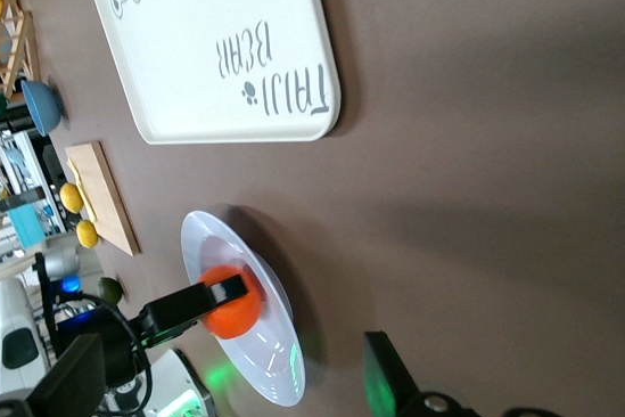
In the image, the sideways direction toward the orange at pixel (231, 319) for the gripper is left.
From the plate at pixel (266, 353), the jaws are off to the left as seen in the photo.
